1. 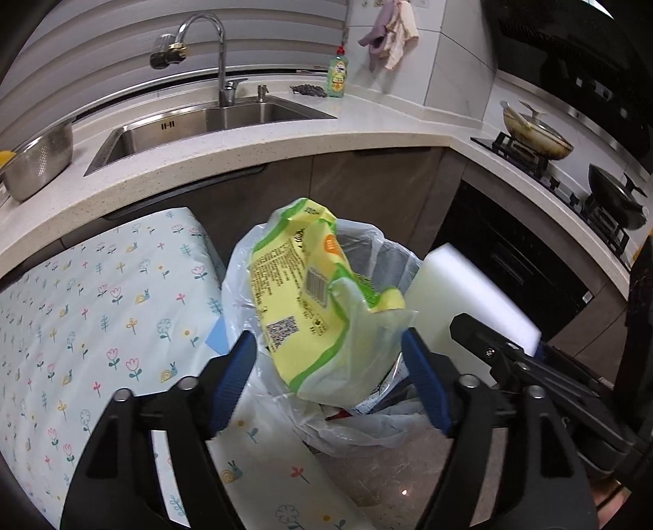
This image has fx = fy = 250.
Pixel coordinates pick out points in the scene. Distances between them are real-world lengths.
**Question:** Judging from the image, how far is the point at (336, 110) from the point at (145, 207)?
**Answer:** roughly 55.5 centimeters

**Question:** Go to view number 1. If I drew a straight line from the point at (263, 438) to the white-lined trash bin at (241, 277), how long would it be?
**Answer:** Roughly 13.6 centimeters.

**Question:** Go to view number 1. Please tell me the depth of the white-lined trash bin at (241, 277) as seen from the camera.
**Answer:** Roughly 21.2 centimeters from the viewpoint.

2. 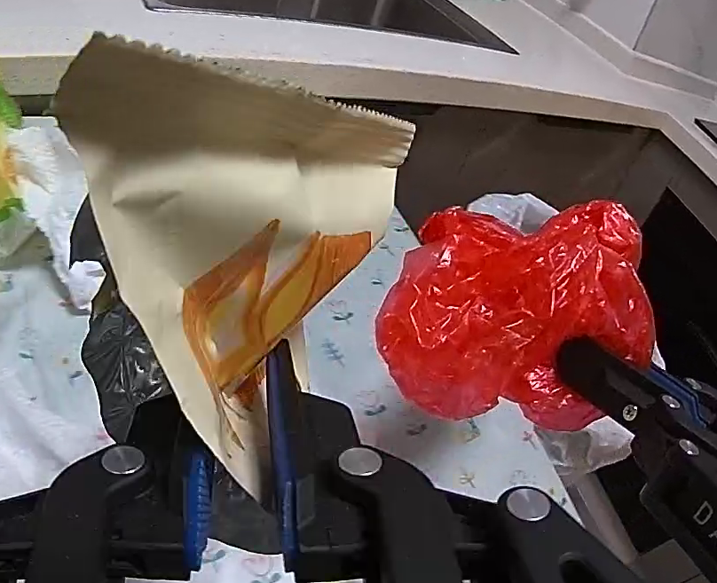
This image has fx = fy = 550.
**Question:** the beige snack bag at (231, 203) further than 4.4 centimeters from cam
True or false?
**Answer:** True

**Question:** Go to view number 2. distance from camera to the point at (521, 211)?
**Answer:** About 51.0 centimeters.

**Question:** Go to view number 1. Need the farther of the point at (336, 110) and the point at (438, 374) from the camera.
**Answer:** It's the point at (336, 110).

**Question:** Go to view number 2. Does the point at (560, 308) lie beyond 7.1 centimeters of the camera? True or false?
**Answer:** True

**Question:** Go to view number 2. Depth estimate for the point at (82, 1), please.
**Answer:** The point at (82, 1) sits about 46.8 centimeters away.

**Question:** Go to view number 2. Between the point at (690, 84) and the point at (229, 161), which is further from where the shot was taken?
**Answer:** The point at (690, 84) is deeper.

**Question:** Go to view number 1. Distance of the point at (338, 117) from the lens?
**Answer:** About 54.5 centimeters.

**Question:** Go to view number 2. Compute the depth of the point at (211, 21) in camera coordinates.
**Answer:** Looks like 51.4 centimeters.

